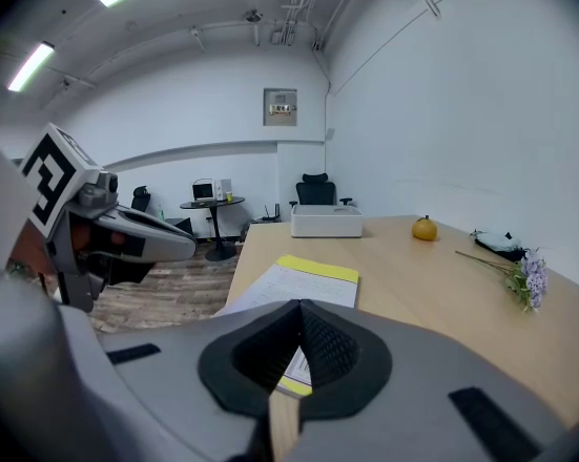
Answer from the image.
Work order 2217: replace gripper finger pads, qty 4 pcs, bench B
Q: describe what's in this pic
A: A wrist or gripper camera view of a light wood table with a yellow-and-white pad or booklet, a white bin, a round orange-yellow object and purple flowers, with an office chair and a small round black table in the background of a white-walled room.
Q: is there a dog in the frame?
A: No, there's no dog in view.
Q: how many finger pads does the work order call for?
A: It calls for 4 pcs.
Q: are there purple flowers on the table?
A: Yes, on the right side.
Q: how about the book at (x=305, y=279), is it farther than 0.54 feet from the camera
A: yep
